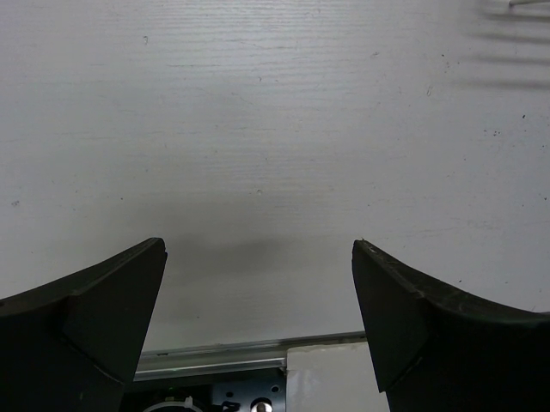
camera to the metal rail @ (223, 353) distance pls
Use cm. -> The metal rail @ (223, 353) sits about 29.1 cm away.
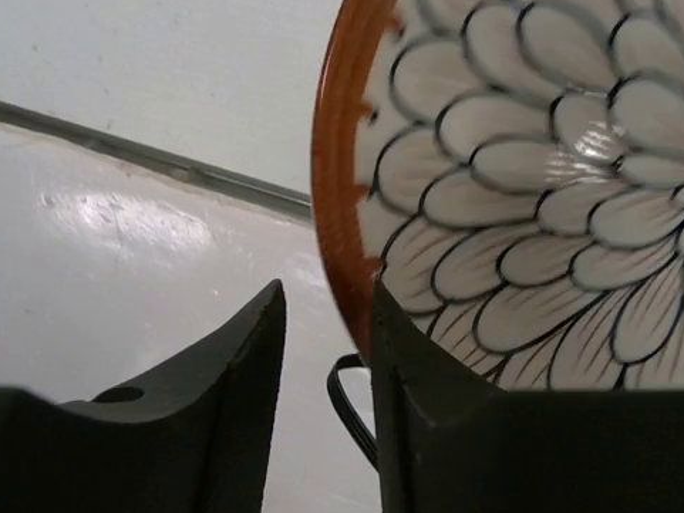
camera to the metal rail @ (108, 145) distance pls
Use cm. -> The metal rail @ (108, 145) sits about 28.2 cm away.
